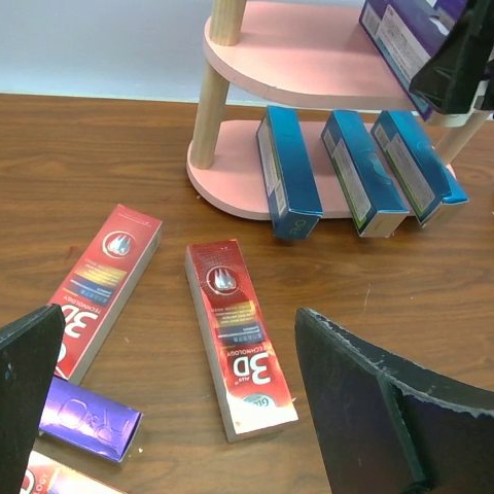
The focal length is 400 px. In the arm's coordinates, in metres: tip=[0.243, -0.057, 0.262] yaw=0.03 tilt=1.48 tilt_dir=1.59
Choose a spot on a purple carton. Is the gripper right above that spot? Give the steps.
Purple carton: at (80, 417)
Where the gripper would land: (156, 449)
Error right in the picture ≈ -0.062 m
Error up in the picture ≈ 0.013 m
Picture right, in the arm's axes = (cos(yaw), sin(yaw)) = (cos(0.03), sin(0.03)) = (1.000, 0.030)
Picture up, in the arm's axes = (-sin(yaw), cos(yaw)) = (-0.030, 1.000)
Move = error right × picture right + error up × picture up = -0.062 × (1.000, 0.030) + 0.013 × (-0.030, 1.000) = (-0.062, 0.011) m
Target = tip + move = (0.243, -0.057) + (-0.062, 0.011) = (0.181, -0.046) m
Distance to move = √((-0.062)² + 0.011²) = 0.063 m
Lined up (within 0.02 m)? 0.063 ≥ 0.02, so no
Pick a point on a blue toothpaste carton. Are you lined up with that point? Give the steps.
Blue toothpaste carton: at (375, 201)
Where the gripper would land: (156, 449)
Error right in the picture ≈ 0.234 m
Error up in the picture ≈ 0.249 m
Picture right, in the arm's axes = (cos(yaw), sin(yaw)) = (cos(0.03), sin(0.03)) = (1.000, 0.030)
Picture up, in the arm's axes = (-sin(yaw), cos(yaw)) = (-0.030, 1.000)
Move = error right × picture right + error up × picture up = 0.234 × (1.000, 0.030) + 0.249 × (-0.030, 1.000) = (0.227, 0.256) m
Target = tip + move = (0.243, -0.057) + (0.227, 0.256) = (0.470, 0.199) m
Distance to move = √(0.227² + 0.256²) = 0.342 m
Lined up (within 0.02 m)? 0.342 ≥ 0.02, so no
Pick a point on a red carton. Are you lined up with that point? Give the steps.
Red carton: at (253, 395)
Where the gripper would land: (156, 449)
Error right in the picture ≈ 0.081 m
Error up in the picture ≈ 0.037 m
Picture right, in the arm's axes = (cos(yaw), sin(yaw)) = (cos(0.03), sin(0.03)) = (1.000, 0.030)
Picture up, in the arm's axes = (-sin(yaw), cos(yaw)) = (-0.030, 1.000)
Move = error right × picture right + error up × picture up = 0.081 × (1.000, 0.030) + 0.037 × (-0.030, 1.000) = (0.080, 0.039) m
Target = tip + move = (0.243, -0.057) + (0.080, 0.039) = (0.323, -0.018) m
Distance to move = √(0.080² + 0.039²) = 0.089 m
Lined up (within 0.02 m)? 0.089 ≥ 0.02, so no
